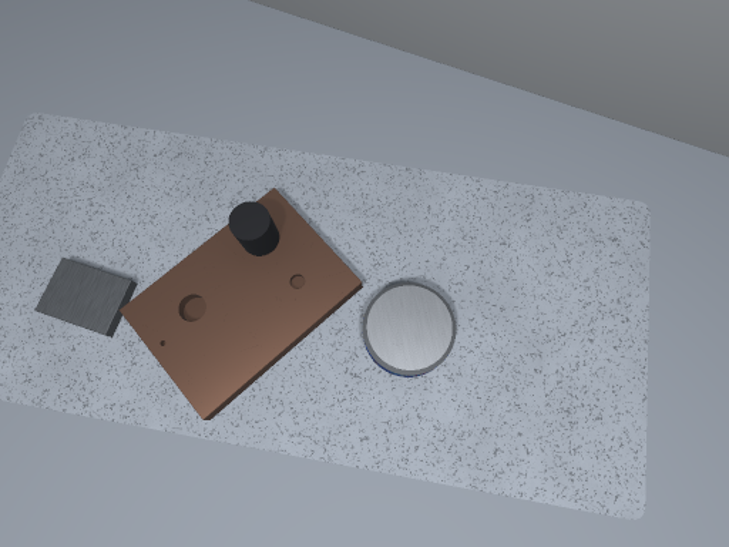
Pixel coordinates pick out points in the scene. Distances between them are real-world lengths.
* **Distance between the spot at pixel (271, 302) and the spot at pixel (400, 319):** 12.3cm
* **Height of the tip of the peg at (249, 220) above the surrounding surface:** 4.5cm
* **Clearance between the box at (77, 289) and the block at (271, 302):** 0.6cm
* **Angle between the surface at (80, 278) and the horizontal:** 0°
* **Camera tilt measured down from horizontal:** 74°
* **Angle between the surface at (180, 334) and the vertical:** 90°
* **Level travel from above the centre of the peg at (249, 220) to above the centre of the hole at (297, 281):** 5.8cm
